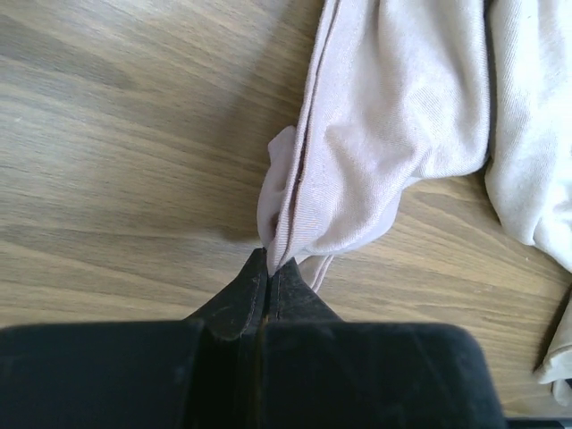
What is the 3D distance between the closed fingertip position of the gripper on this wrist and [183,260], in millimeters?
46

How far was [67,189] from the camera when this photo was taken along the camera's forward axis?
135 mm

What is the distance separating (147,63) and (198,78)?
0.062 feet

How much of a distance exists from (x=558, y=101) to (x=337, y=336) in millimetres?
175

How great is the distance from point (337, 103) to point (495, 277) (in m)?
0.188

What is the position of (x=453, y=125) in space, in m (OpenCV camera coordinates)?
(0.074, -0.042, 0.156)

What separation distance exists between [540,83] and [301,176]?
0.365ft

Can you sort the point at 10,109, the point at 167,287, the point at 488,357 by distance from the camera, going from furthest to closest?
the point at 488,357 > the point at 167,287 > the point at 10,109

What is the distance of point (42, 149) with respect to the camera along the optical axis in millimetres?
127

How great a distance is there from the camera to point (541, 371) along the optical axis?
0.329 m

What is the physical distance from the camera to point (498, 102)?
15.4cm

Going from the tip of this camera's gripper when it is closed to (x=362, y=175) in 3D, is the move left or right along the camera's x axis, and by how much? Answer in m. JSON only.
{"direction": "right", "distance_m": 0.037}

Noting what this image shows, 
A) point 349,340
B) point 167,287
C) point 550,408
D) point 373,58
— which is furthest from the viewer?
point 550,408

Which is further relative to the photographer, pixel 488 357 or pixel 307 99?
pixel 488 357

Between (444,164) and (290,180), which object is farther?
(444,164)

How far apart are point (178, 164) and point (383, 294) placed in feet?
0.481

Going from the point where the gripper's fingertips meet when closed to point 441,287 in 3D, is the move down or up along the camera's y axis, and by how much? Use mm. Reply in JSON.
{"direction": "down", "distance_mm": 30}

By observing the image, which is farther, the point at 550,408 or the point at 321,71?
the point at 550,408

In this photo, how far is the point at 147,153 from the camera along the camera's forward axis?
13.9 centimetres

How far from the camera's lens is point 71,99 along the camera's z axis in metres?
0.124

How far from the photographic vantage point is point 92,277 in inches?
6.05

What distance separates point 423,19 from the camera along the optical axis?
141 millimetres

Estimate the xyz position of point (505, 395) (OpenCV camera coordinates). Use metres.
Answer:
(0.211, 0.171, 0.337)

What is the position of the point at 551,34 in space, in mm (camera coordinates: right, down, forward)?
(107, -75, 141)

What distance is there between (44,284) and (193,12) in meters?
0.126

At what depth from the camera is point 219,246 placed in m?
0.167

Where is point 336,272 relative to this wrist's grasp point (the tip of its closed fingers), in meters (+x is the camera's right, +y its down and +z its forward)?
(0.033, 0.014, 0.049)
